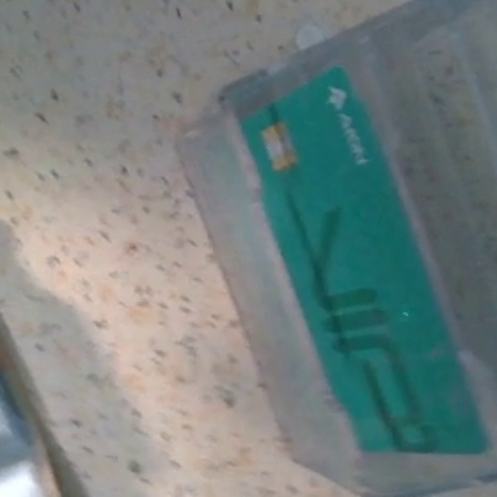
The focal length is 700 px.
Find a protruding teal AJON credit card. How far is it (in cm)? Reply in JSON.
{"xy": [332, 201], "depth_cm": 16.6}
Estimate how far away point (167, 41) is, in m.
0.203
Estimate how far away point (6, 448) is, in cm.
20.8
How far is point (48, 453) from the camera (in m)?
0.220
